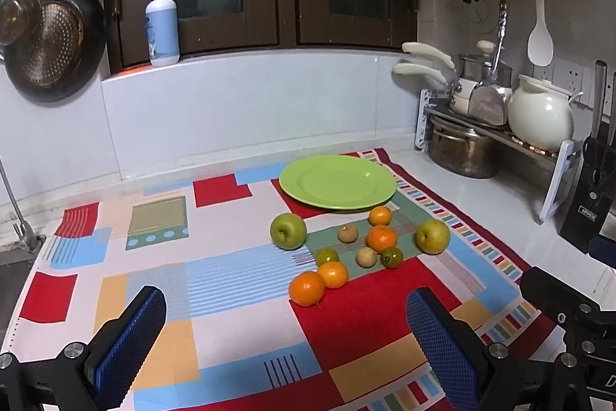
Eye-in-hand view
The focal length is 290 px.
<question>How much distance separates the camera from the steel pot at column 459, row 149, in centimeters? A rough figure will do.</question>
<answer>Around 57 cm</answer>
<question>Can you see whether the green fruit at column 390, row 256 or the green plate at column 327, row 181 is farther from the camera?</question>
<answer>The green plate</answer>
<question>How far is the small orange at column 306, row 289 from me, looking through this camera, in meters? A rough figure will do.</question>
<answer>Around 0.30 m</answer>
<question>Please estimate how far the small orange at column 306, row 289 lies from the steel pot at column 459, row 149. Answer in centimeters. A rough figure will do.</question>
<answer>Around 50 cm</answer>
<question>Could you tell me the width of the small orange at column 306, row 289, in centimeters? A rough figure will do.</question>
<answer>Around 4 cm</answer>
